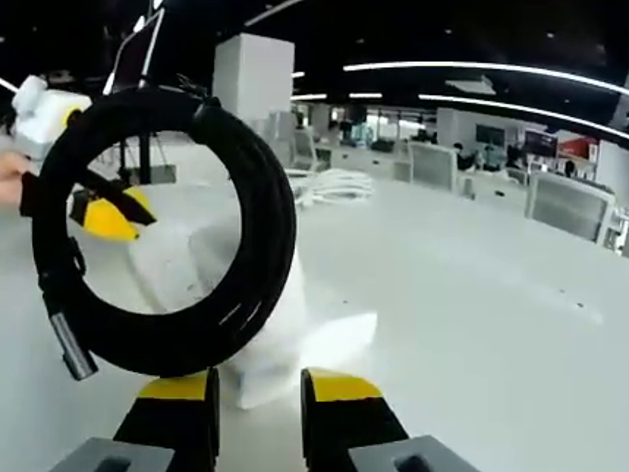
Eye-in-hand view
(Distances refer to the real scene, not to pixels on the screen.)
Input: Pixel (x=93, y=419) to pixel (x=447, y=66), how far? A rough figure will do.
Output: 538 centimeters
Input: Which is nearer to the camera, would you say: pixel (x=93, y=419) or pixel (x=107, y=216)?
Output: pixel (x=93, y=419)
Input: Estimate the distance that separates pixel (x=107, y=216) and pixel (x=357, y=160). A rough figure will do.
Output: 290 centimeters
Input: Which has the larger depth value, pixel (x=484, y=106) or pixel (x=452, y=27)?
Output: pixel (x=484, y=106)
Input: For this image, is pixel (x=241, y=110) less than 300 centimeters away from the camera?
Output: no
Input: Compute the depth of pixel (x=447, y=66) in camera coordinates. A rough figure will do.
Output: 410 centimeters
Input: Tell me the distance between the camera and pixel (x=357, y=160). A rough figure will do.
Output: 296 centimeters
